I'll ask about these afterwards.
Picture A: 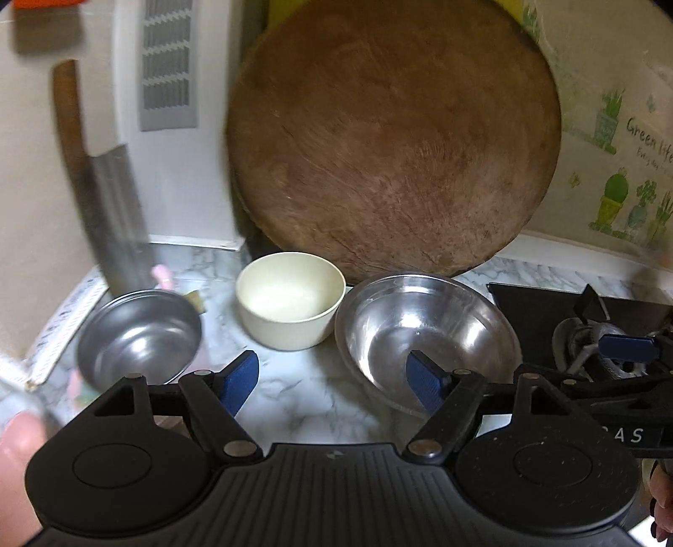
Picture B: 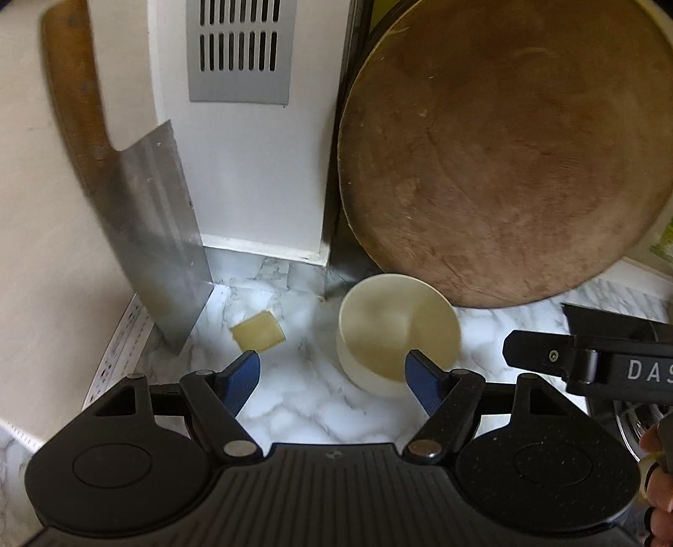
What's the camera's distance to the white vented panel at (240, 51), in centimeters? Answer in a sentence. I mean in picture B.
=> The camera is 16.9 cm from the white vented panel at (240, 51).
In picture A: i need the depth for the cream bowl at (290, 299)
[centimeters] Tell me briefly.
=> Roughly 37.7 cm.
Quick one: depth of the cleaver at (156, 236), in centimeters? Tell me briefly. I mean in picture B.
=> 21.7 cm.
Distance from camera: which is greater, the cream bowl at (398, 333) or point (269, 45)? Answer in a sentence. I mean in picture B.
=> My answer is the cream bowl at (398, 333).
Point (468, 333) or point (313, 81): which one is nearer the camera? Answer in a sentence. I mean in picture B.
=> That's point (313, 81).
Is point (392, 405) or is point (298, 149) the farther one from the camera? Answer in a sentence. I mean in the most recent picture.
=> It's point (392, 405).
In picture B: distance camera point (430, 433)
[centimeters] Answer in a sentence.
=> It's 6.5 cm away.
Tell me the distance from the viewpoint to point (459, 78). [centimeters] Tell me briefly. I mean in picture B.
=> About 15.5 cm from the camera.
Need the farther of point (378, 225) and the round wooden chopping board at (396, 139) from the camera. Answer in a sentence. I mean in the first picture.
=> Point (378, 225) is further.
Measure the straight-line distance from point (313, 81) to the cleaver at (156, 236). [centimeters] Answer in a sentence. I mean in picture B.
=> They're about 16.4 cm apart.
